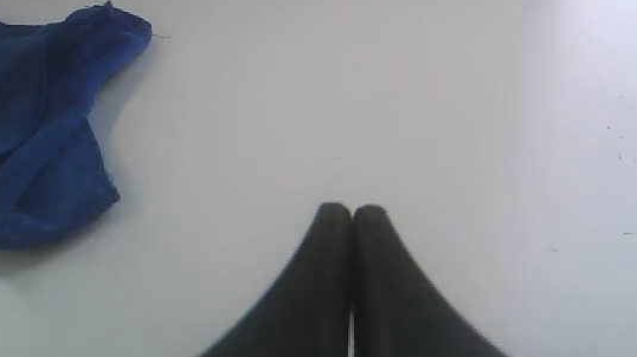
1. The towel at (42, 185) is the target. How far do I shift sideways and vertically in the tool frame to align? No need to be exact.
left: 17 cm and down: 9 cm
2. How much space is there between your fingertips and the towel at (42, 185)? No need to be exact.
27 cm
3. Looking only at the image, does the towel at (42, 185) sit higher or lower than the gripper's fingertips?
higher
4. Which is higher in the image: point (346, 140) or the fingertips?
point (346, 140)
